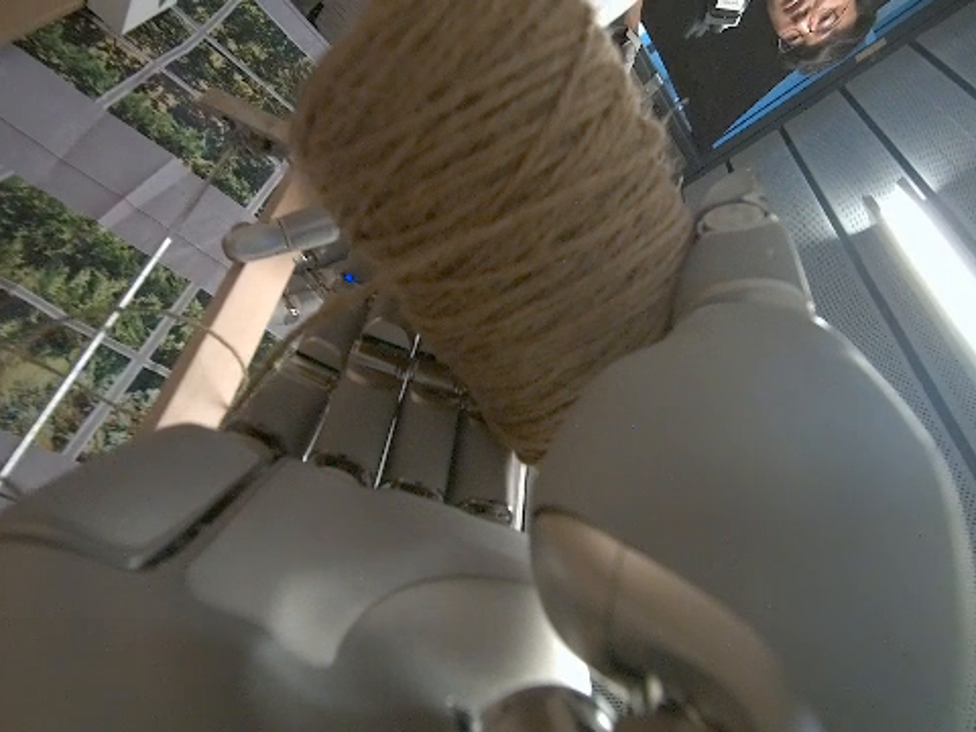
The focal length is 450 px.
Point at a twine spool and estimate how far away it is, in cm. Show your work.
Position in the image: (482, 153)
Opposite edges: (376, 280), (641, 113)
Apparent size = sqrt((641 - 376)**2 + (280 - 113)**2) = 313 px
True size ~ 5.3 cm
Distance = focal length * true size / apparent size = 450 * 5.3 / 313 = 7.6 cm
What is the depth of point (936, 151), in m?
1.325
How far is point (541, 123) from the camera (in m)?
0.071
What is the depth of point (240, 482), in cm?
6.8
